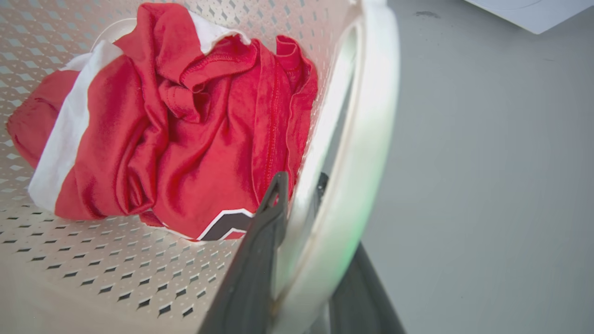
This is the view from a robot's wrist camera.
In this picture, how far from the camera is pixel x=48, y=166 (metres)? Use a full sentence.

Pixel x=48, y=166 has a depth from the camera of 0.166 m.

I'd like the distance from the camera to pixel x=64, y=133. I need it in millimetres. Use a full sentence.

Seen from the camera, pixel x=64, y=133 lies at a depth of 168 mm.

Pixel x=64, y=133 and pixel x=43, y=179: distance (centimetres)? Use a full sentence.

The distance of pixel x=64, y=133 from pixel x=43, y=179 is about 3.8 cm.

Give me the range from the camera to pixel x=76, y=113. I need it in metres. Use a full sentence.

Pixel x=76, y=113 has a depth from the camera of 0.164 m.

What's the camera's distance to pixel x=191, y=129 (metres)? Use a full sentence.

Along the camera's viewing axis, pixel x=191, y=129 is 0.175 m out.

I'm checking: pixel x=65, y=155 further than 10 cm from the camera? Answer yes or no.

yes

